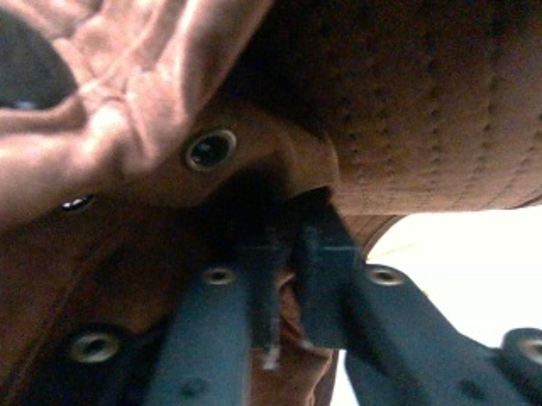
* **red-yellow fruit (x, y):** Not found.
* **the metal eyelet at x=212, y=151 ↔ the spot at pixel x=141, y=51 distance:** 0.024 m.
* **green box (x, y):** Not in view.
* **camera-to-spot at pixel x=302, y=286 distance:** 0.086 m.
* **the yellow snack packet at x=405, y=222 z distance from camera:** Not visible.
